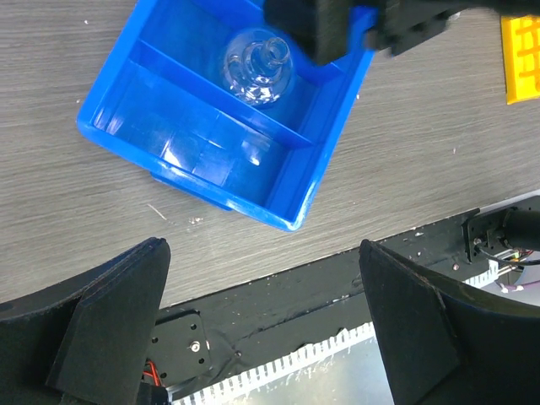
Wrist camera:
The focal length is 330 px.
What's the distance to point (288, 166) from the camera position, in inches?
Close to 14.3 in.
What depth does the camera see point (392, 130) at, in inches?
Its depth is about 17.4 in.
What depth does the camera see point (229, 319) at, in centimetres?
37.3 cm from the camera.
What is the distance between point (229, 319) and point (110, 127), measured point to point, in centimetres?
The distance is about 23.6 cm.
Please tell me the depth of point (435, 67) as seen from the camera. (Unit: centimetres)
Somewhere near 46.4 cm.
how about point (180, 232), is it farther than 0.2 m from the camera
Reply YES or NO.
YES
